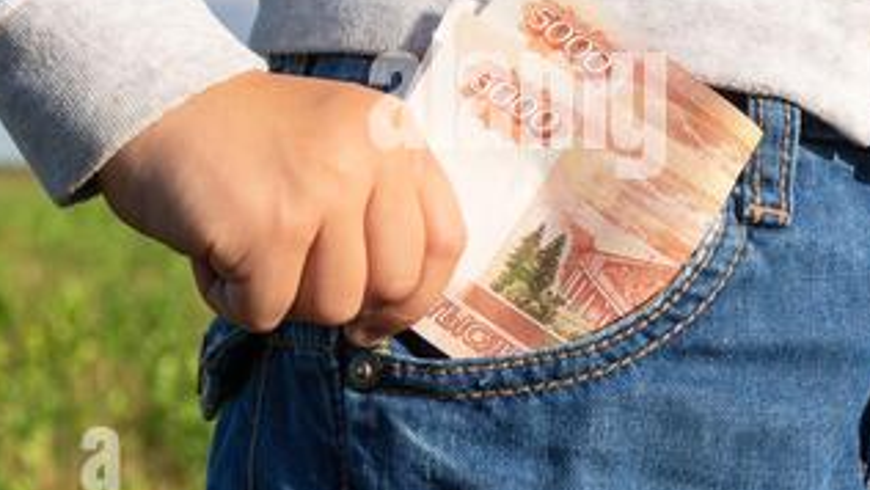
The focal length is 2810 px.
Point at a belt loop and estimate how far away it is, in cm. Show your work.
Pixel: (772, 163)
Opposite edges: (766, 224), (777, 100)
Span in pixels = sqrt((777 - 766)**2 + (224 - 100)**2) = 124 px
Actual span ~ 3.1 cm
Depth = focal length * actual span / span in pixels = 2810 * 3.1 / 124 = 70.2 cm
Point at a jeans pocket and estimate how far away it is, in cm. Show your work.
Pixel: (571, 353)
Opposite edges: (353, 386), (736, 273)
Span in pixels = sqrt((736 - 353)**2 + (386 - 273)**2) = 399 px
Actual span ~ 9.8 cm
Depth = focal length * actual span / span in pixels = 2810 * 9.8 / 399 = 69.0 cm
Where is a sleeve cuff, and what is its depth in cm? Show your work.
Pixel: (100, 64)
Opposite edges: (4, 122), (202, 4)
Span in pixels = sqrt((202 - 4)**2 + (122 - 4)**2) = 230 px
Actual span ~ 5.3 cm
Depth = focal length * actual span / span in pixels = 2810 * 5.3 / 230 = 64.8 cm
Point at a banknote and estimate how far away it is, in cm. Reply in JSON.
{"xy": [565, 166], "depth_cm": 69.3}
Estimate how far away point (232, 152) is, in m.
0.633
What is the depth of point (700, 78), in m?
0.704
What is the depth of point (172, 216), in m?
0.638
